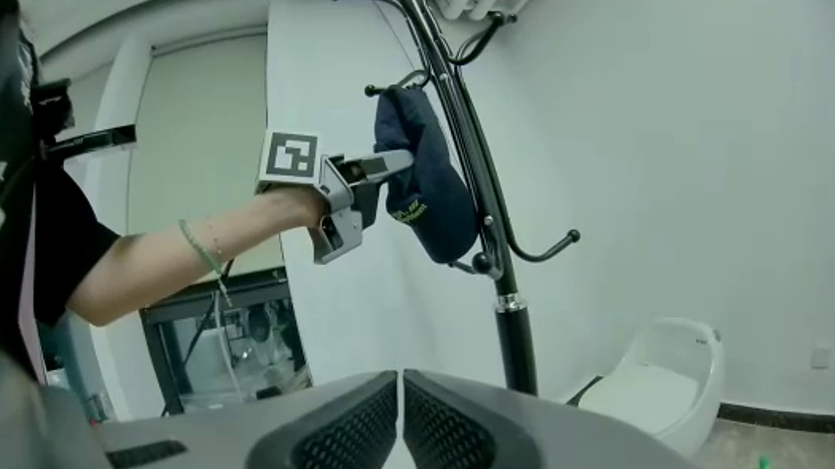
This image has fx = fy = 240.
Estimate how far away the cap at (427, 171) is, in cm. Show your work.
True size ~ 9.7 cm
Edges: (387, 189), (450, 161)
Apparent size = sqrt((450 - 387)**2 + (189 - 161)**2) = 69 px
Distance from the camera = focal length * true size / apparent size = 240 * 9.7 / 69 = 33.7 cm
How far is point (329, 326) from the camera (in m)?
0.807
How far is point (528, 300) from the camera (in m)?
1.052
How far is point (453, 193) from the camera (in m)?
0.328
